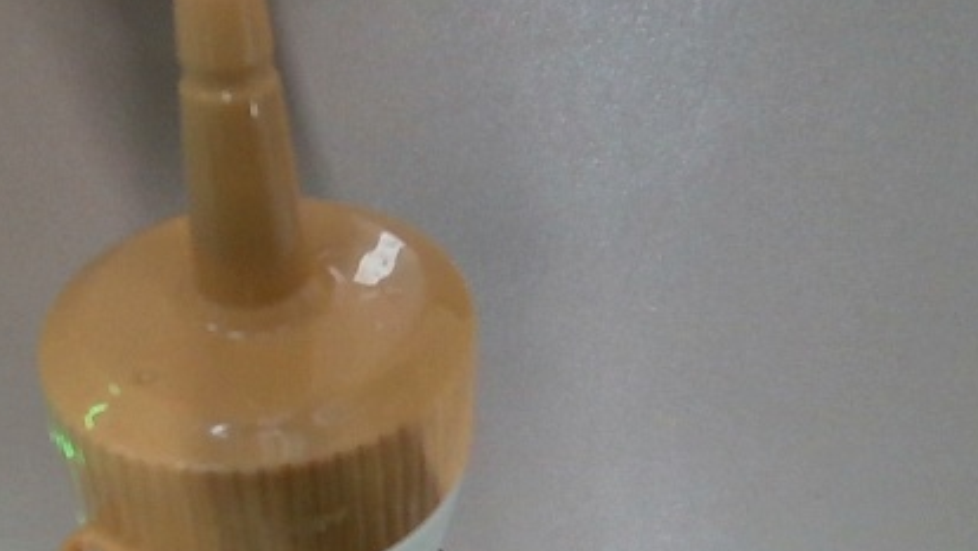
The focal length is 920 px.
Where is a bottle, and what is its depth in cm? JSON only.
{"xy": [258, 372], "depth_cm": 9.6}
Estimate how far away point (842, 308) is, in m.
0.336
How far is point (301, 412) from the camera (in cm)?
9.3
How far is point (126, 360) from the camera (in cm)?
9.9
